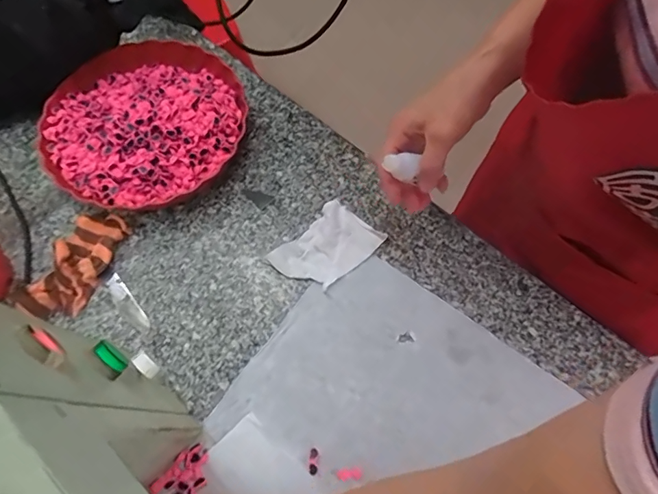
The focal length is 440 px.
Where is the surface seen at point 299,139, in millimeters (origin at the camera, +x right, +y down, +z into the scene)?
(-38, -141, 583)

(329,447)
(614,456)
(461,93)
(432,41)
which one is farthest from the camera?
(432,41)

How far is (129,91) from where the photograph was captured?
0.564 metres

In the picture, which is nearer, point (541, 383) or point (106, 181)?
point (541, 383)

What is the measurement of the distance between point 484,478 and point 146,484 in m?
0.323

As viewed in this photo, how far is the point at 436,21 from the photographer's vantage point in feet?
7.024

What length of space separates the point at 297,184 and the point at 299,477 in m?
0.327

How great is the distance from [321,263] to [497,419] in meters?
0.244

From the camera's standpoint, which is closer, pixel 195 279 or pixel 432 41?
pixel 195 279

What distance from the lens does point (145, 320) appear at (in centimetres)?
49.4

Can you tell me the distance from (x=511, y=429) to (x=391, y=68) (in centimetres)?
209.0

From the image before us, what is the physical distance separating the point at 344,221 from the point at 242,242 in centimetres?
12.4

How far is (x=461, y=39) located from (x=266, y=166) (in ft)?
6.300

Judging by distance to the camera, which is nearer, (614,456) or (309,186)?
(614,456)

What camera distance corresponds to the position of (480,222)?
652 millimetres

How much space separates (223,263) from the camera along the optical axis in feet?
1.699

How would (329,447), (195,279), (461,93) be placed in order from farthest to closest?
1. (195,279)
2. (329,447)
3. (461,93)

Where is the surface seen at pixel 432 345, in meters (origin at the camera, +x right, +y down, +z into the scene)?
(0.110, 0.105, 0.473)

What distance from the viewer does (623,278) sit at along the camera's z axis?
1.329 ft

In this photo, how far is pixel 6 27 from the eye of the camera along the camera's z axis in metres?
0.546

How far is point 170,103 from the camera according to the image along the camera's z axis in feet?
1.800

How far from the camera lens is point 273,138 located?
23.00 inches

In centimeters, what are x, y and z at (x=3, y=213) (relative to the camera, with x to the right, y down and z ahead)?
(-40.2, -4.1, 54.9)
